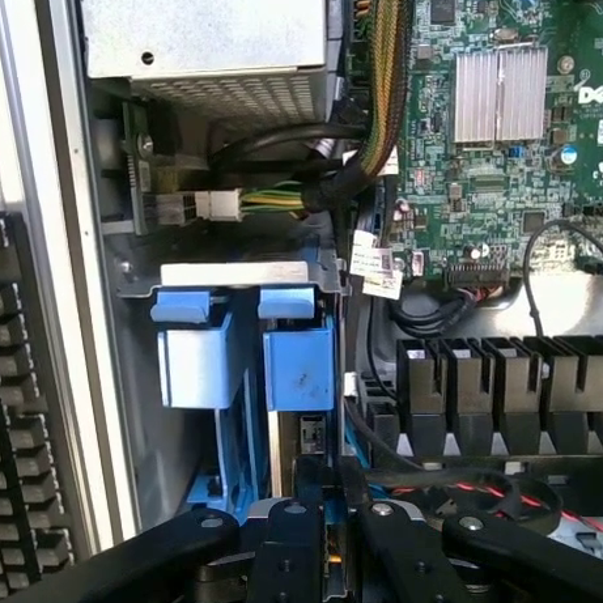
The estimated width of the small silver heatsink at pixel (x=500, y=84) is 4.3 cm.
